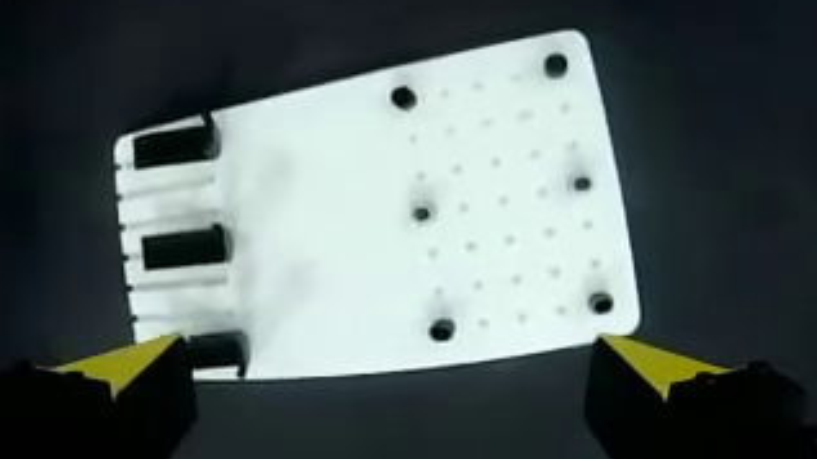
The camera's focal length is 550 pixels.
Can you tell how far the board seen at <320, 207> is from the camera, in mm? 292 mm
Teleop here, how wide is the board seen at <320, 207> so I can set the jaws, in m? 0.159 m
